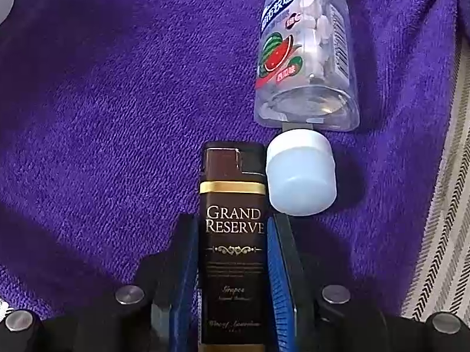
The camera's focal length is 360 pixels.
the cap how wide
A rough figure will do. Use a full sentence.
=> A gripper closing on the cap needs an opening of about 1 inch.
From the towel at (107, 99), how far is the lighter at (233, 252)? A rough figure will do. Use a full sentence.
=> Taking depth into account, the towel and the lighter are 3 inches apart.
i need the depth for the towel
A rough figure will do. Use a full sentence.
=> In this image, the depth of the towel is roughly 6 inches.
